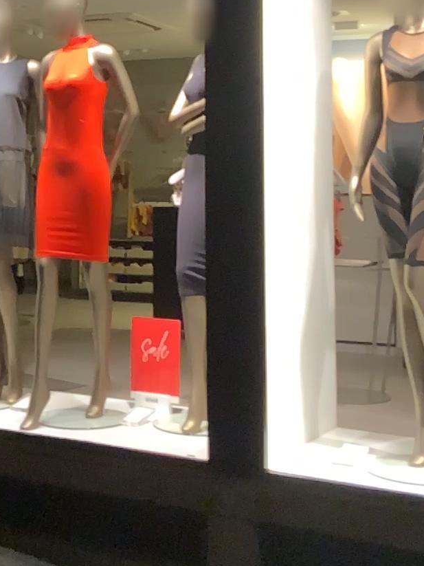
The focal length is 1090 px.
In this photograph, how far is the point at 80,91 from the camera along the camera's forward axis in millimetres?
4626

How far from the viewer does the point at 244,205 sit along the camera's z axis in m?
4.16

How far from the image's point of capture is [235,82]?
420cm

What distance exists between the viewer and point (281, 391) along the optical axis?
13.9ft

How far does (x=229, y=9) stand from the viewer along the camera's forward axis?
418 cm

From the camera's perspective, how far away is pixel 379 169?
13.5ft

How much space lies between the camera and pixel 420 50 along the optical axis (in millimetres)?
4030

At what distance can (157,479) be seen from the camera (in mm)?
4282

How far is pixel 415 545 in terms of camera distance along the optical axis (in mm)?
3844

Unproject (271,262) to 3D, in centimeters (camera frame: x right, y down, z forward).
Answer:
(22, -8, 415)

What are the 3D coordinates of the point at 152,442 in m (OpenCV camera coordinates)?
(-0.23, 0.61, 4.33)

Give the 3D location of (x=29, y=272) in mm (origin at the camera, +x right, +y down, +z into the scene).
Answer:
(-789, -40, 4723)
